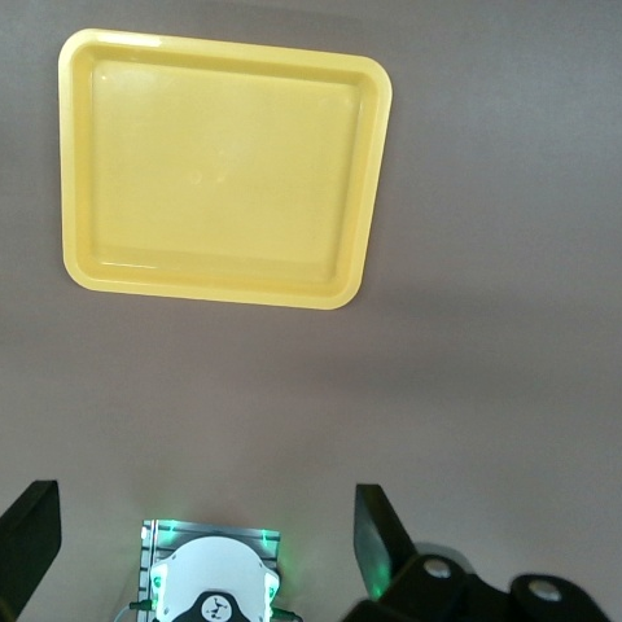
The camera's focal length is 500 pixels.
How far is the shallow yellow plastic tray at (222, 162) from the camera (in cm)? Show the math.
True size: about 33.2 cm
Edge pixels: (61, 157), (376, 185)
Size in the image = sqrt((376 - 61)^2 + (185 - 157)^2) = 316 px
Distance = focal length * true size / size in the image = 500 * 33.2 / 316 = 52.5 cm
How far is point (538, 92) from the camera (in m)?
0.525
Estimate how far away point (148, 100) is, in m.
0.524
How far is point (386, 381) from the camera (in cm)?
63.2
